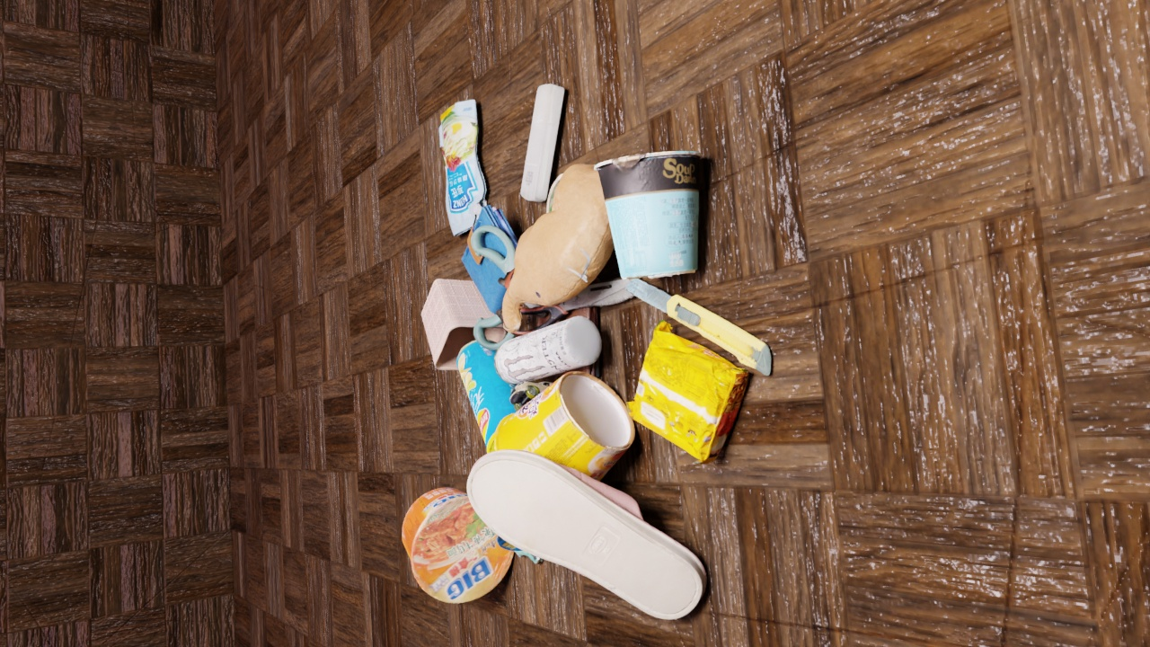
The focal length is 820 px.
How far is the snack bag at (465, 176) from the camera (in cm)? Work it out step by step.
Edge pixels: (456, 102), (468, 230)
Real size across the view ≈ 19.6 cm
Size in the image = √((468 − 456)² + (230 − 102)²) = 129 px
Distance = focal length × real size ÷ size in the image = 820 × 19.6 ÷ 129 = 124.6 cm
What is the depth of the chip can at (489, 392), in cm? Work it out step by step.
Edge pixels: (465, 344), (496, 429)
Real size across the view ≈ 12.1 cm
Size in the image = √((496 − 465)² + (429 − 344)²) = 90 px
Distance = focal length × real size ÷ size in the image = 820 × 12.1 ÷ 90 = 110.2 cm
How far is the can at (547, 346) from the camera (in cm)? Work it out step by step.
Edge pixels: (494, 365), (600, 334)
Real size across the view ≈ 13.2 cm
Size in the image = √((600 − 494)² + (365 − 334)²) = 110 px
Distance = focal length × real size ÷ size in the image = 820 × 13.2 ÷ 110 = 98.4 cm
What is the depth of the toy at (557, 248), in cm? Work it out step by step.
Edge pixels: (599, 176), (504, 329)
Real size across the view ≈ 20.6 cm
Size in the image = √((599 − 504)² + (329 − 176)²) = 180 px
Distance = focal length × real size ÷ size in the image = 820 × 20.6 ÷ 180 = 93.8 cm
